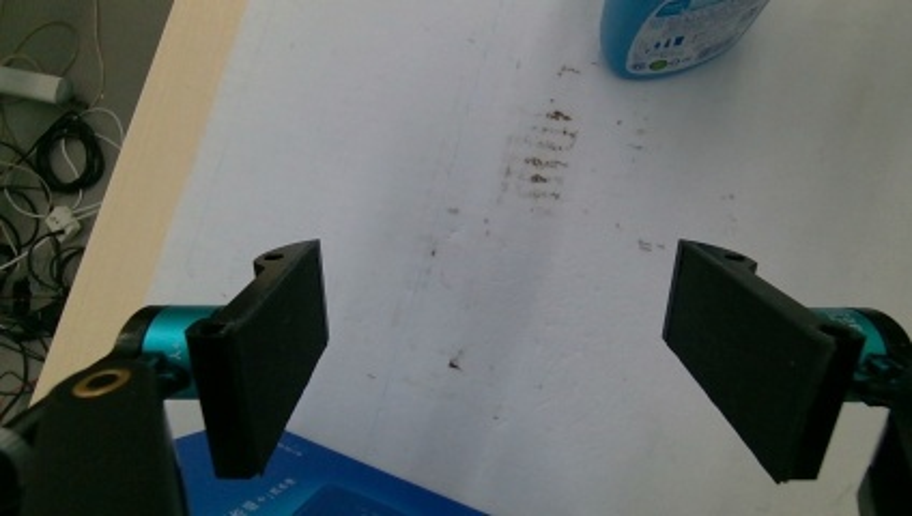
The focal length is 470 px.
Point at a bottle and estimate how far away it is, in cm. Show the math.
Location: (663, 35)
Opposite edges: (603, 39), (736, 39)
Apparent size = 736 - 603 = 133 px
True size: about 7.9 cm
Distance = focal length * true size / apparent size = 470 * 7.9 / 133 = 27.9 cm
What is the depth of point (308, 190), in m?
0.341
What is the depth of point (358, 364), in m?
0.319
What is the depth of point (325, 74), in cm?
35.0
